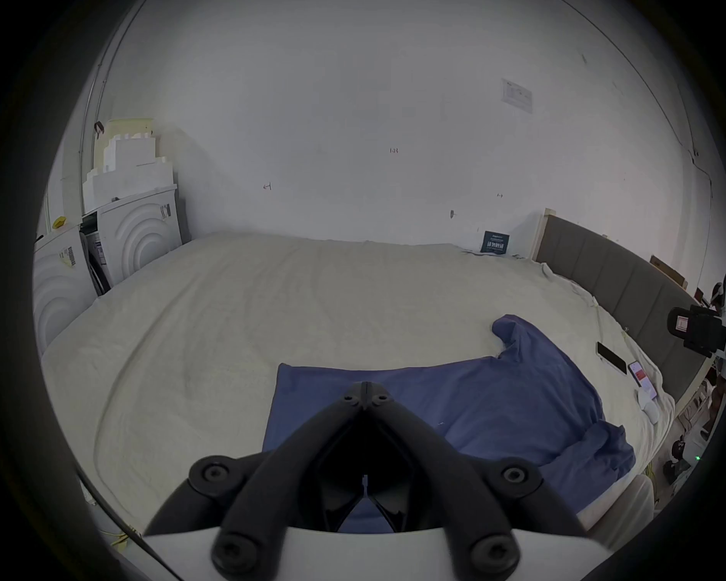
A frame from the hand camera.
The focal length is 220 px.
In terms of distance from the camera, does the surface at 436,271 exceed the surface at 231,214?
a) Yes
b) No
b) No

How far away does the surface at 211,339 sit from the point where this was shot?
a) 895mm
b) 587mm
c) 385mm
c) 385mm

Out of the surface at 311,293 and the surface at 194,246, which is closer in?
a) the surface at 311,293
b) the surface at 194,246
a) the surface at 311,293

For the surface at 289,213 and the surface at 281,389, whose distance to the camera is larger?
a) the surface at 281,389
b) the surface at 289,213
b) the surface at 289,213

